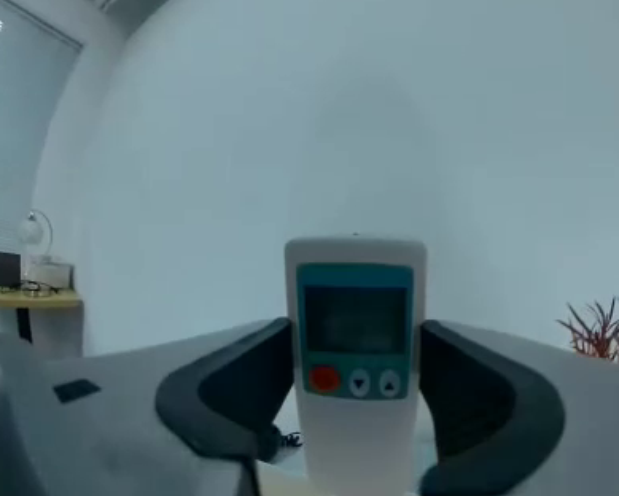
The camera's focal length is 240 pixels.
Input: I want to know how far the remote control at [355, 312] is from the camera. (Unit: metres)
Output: 0.089 m
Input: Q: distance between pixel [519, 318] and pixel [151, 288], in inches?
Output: 33.9 in
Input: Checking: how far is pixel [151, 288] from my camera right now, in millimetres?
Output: 685 mm
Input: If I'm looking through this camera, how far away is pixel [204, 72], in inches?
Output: 25.2 in
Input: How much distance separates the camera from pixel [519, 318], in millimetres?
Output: 263 mm
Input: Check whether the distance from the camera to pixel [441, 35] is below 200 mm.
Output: Nope
